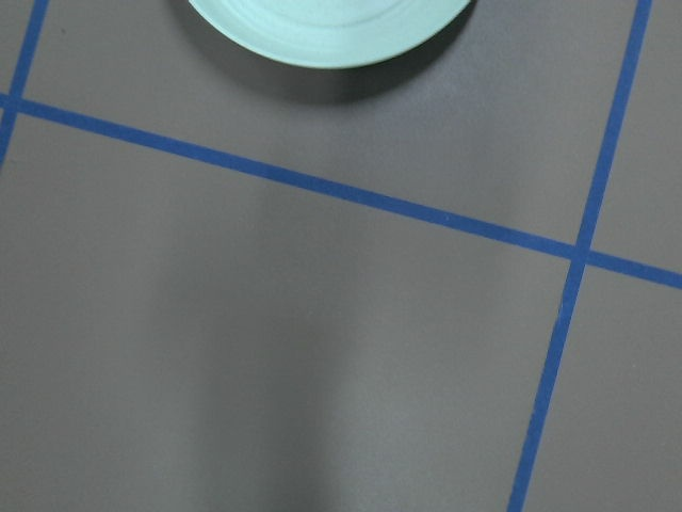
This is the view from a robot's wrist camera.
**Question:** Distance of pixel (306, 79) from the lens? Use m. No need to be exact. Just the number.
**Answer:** 0.34

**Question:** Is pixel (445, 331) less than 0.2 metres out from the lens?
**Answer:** no

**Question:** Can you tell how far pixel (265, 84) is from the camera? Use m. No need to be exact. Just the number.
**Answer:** 0.34

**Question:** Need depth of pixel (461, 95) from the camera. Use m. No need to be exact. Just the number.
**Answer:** 0.34

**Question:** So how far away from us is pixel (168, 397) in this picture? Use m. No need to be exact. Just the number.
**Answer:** 0.34

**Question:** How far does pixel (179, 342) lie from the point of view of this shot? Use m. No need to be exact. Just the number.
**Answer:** 0.34

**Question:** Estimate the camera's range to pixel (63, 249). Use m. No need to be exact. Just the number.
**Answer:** 0.34

